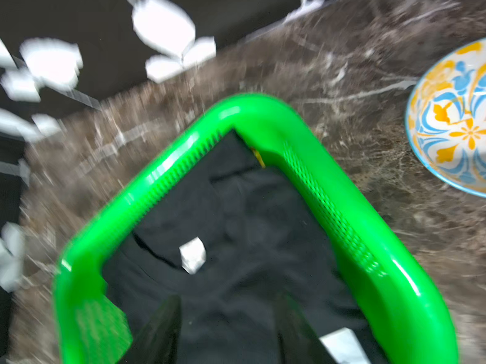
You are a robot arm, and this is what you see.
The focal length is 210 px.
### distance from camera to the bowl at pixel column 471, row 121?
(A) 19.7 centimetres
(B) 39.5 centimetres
A

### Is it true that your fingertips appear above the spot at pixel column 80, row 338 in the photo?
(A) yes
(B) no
A

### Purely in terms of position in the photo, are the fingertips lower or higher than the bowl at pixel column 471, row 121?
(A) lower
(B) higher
A

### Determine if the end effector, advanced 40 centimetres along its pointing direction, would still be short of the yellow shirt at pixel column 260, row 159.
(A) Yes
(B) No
B

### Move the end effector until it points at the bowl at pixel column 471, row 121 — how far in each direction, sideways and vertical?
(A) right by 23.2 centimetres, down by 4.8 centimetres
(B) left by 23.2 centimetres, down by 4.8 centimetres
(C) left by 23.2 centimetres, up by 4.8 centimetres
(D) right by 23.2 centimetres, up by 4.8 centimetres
D

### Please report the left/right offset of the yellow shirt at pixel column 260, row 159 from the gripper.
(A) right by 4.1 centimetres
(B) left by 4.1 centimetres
A

